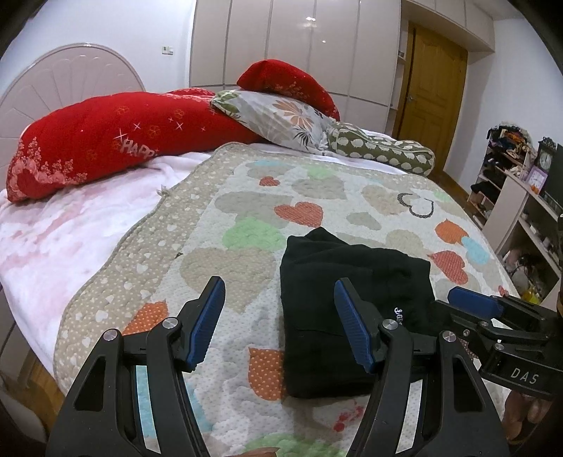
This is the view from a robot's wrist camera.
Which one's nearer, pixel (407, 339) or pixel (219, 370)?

pixel (407, 339)

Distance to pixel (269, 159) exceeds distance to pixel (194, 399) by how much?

approx. 446mm

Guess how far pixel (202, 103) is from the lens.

approx. 574mm

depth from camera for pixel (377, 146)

approx. 662mm

